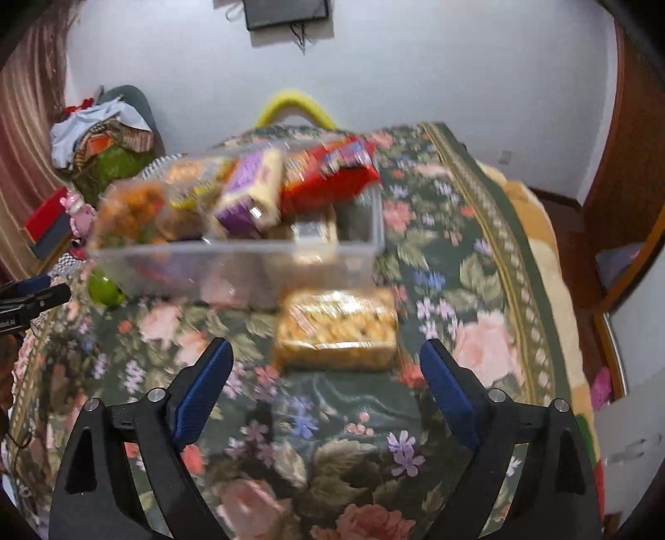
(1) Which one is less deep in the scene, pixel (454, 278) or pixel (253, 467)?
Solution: Pixel (253, 467), it seems.
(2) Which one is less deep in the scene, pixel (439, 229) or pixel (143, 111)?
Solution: Pixel (439, 229), it seems.
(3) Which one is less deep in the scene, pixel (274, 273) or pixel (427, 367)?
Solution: Pixel (427, 367), it seems.
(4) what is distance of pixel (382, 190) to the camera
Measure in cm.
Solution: Depth: 29.5 centimeters.
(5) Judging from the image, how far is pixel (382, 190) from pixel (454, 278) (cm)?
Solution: Best guess: 15.5 centimeters.
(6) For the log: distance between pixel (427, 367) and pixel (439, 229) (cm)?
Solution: roughly 16.6 centimeters
